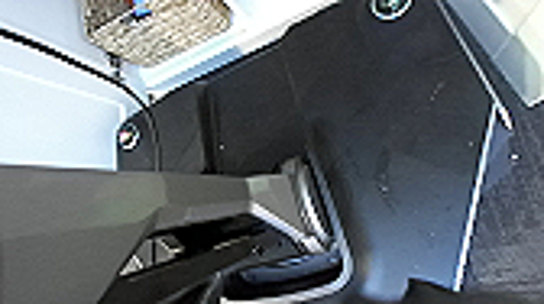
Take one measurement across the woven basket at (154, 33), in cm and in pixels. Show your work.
Actual size ~ 29.7 cm
Endpoints: (89, 33), (215, 33)
Size in the image = 215 - 89 = 126 px
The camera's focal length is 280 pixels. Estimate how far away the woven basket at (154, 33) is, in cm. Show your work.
Distance from the camera = focal length * actual size / size in the image = 280 * 29.7 / 126 = 66.0 cm
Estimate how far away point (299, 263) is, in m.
0.422
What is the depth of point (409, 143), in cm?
36.6
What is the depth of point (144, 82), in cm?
85.7
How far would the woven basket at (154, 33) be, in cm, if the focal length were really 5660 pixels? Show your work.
Distance from the camera = focal length * actual size / size in the image = 5660 * 29.7 / 126 = 1334.1 cm
